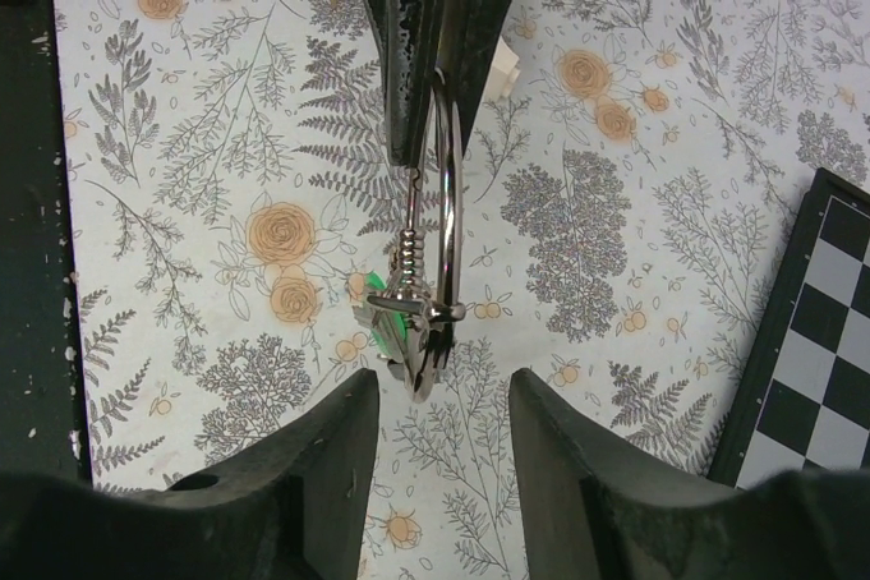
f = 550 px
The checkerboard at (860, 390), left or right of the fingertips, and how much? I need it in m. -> Roughly 0.263 meters to the right.
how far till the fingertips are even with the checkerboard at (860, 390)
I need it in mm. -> The checkerboard at (860, 390) is 103 millimeters ahead.
